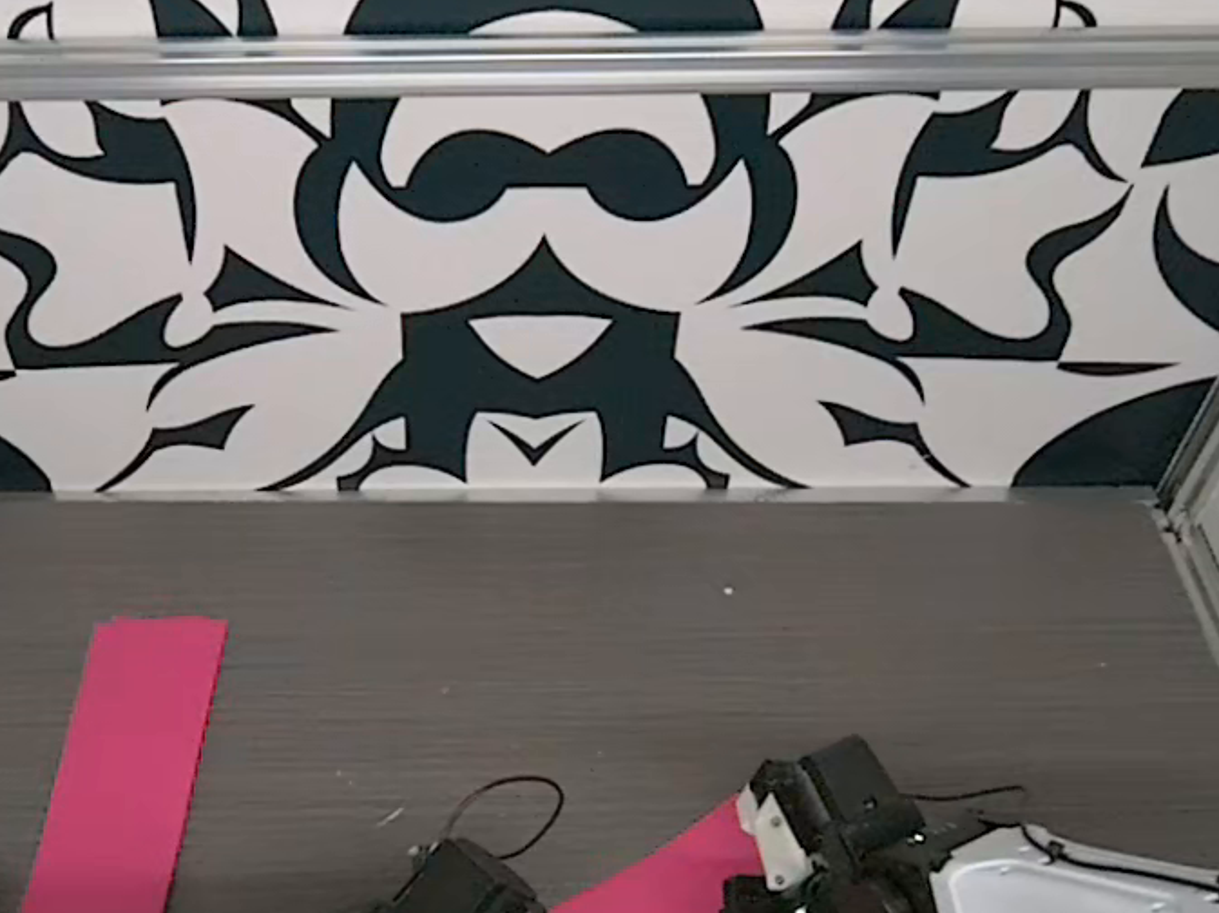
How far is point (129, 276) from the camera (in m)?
1.099
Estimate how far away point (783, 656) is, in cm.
112.5
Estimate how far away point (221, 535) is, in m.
1.230
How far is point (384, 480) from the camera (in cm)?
124.4
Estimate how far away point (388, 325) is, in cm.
113.4
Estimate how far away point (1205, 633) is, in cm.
117.7
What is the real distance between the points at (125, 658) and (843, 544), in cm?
63.0
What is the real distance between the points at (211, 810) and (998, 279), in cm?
75.1
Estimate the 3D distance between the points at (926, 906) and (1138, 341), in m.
0.681
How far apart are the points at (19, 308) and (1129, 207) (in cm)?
88.1
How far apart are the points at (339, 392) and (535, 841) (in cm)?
51.9
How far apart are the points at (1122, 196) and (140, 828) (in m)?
0.883
